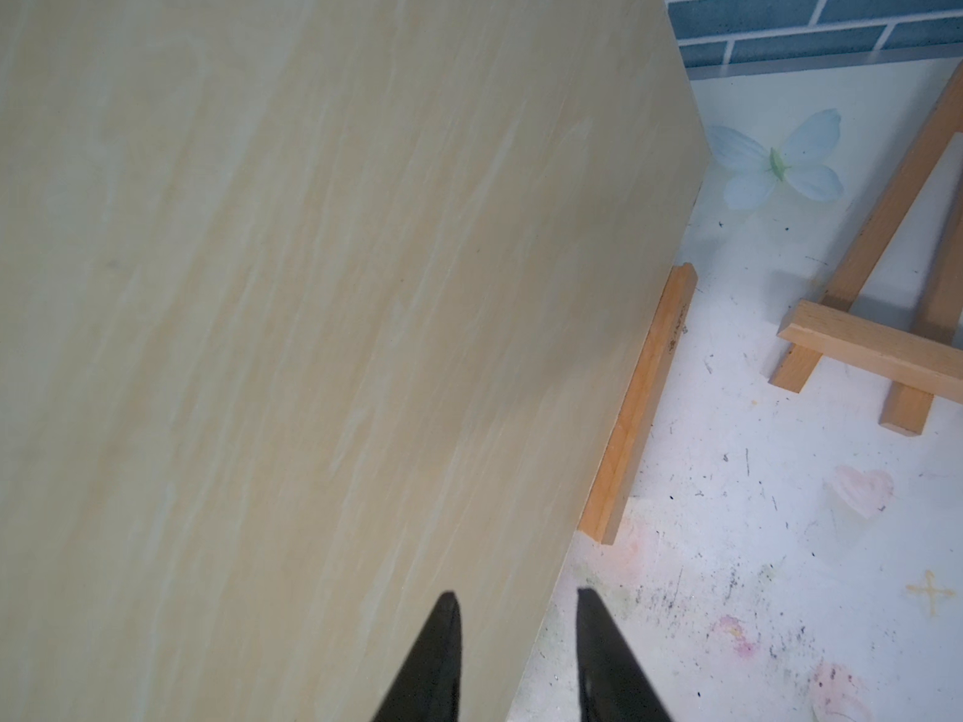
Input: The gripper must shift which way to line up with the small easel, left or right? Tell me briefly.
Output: Relative to the end effector, the small easel falls on the right.
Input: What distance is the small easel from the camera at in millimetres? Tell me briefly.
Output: The depth of the small easel is 260 mm.
